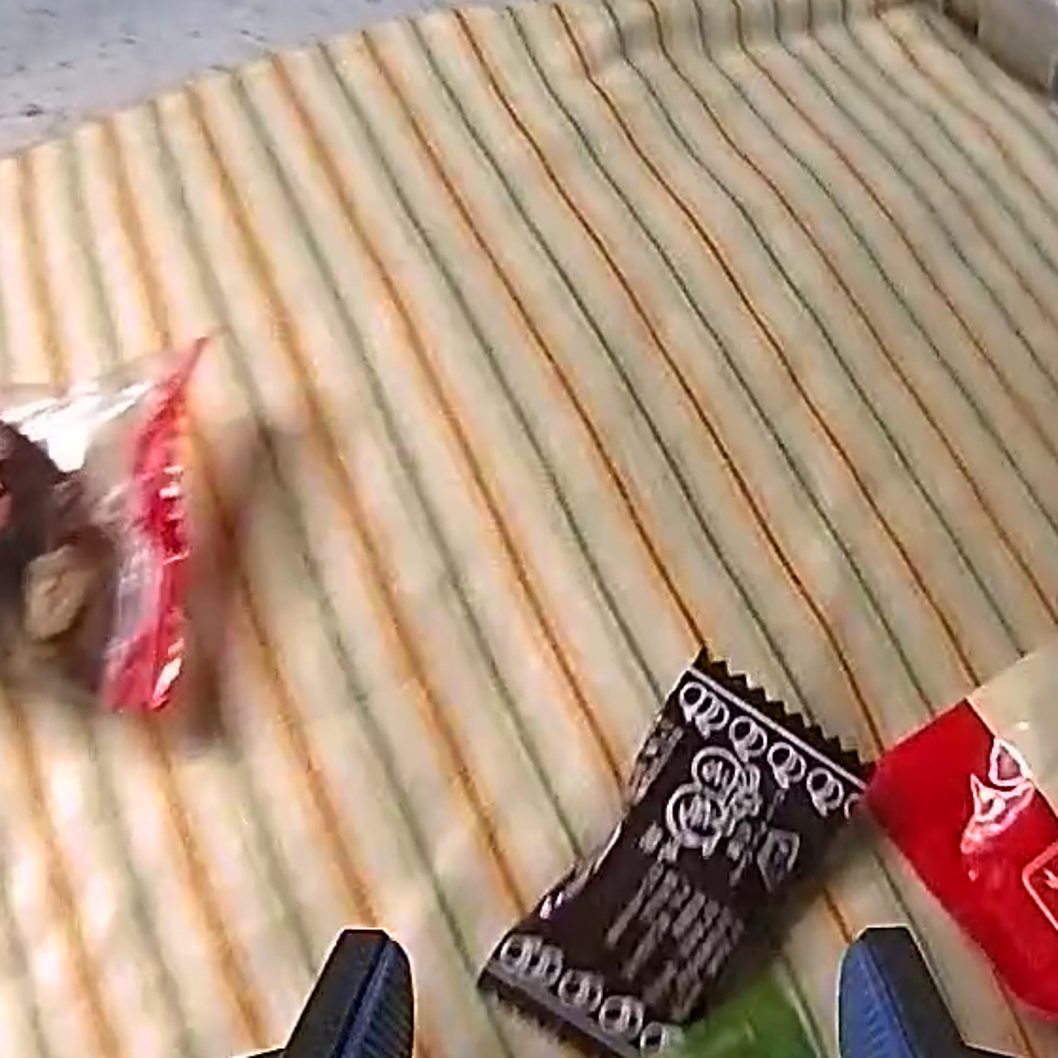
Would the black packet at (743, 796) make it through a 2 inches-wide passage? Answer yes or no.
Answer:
yes
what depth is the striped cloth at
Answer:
7.3 inches
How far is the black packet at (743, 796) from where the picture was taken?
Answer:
5.8 inches
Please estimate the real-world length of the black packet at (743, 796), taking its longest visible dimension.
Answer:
2.0 inches
